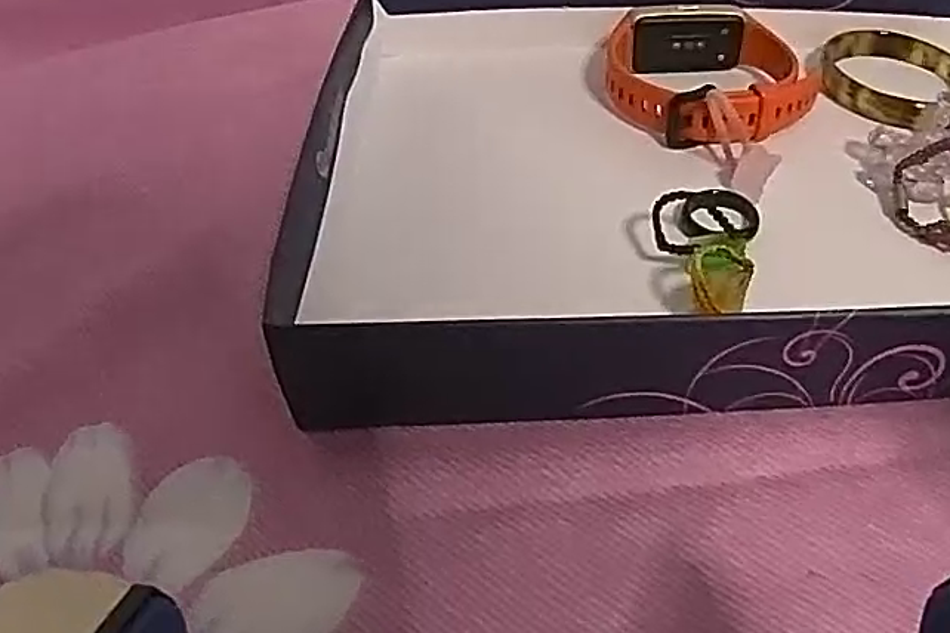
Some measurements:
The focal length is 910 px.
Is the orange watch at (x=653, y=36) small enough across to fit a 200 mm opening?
Yep.
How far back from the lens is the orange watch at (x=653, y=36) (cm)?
Around 30.6 cm.
